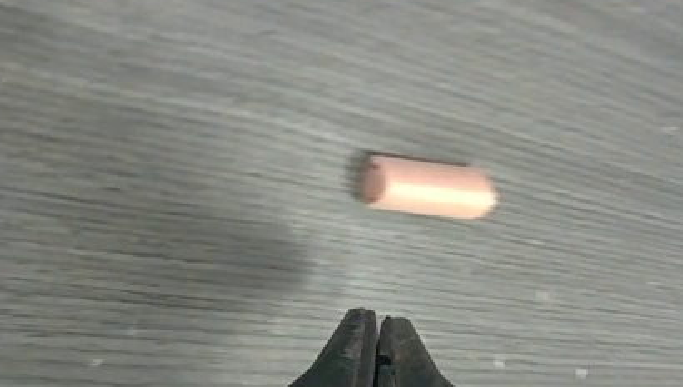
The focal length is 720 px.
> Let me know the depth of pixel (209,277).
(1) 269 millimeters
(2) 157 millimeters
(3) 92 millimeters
(2)
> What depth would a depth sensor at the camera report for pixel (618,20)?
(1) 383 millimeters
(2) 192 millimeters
(2)
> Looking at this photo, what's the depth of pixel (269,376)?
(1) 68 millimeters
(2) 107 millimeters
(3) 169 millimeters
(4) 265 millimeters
(3)
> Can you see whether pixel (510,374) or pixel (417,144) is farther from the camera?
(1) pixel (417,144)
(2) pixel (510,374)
(2)
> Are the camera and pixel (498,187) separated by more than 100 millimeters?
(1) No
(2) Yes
(2)
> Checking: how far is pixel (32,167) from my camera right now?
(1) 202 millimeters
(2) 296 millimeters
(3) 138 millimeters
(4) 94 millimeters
(3)
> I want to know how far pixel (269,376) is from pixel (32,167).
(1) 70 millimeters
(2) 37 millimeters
(1)
